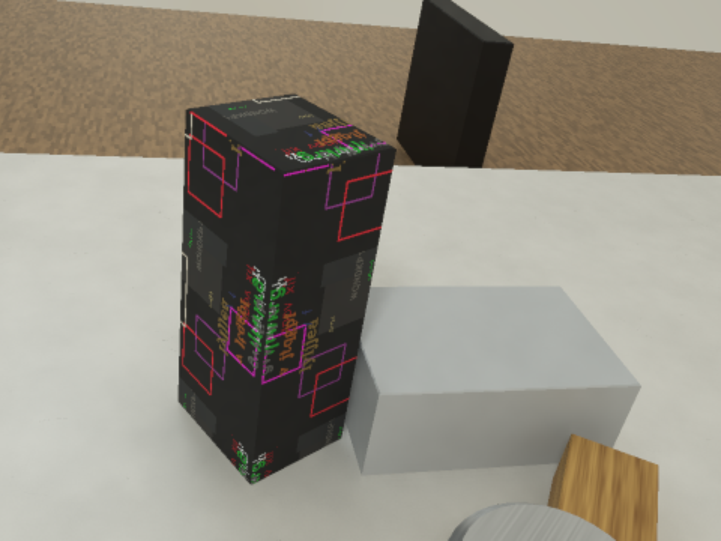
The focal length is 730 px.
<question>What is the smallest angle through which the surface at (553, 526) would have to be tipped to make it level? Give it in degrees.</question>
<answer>0°.</answer>
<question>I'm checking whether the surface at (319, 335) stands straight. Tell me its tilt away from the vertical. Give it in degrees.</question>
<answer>0°.</answer>
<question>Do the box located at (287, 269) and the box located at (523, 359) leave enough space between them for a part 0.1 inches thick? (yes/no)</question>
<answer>Yes.</answer>
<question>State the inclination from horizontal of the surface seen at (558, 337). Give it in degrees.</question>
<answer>0°.</answer>
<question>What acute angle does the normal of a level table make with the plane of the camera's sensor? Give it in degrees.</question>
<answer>31°.</answer>
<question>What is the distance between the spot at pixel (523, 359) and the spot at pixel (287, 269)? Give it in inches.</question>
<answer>6.4 inches.</answer>
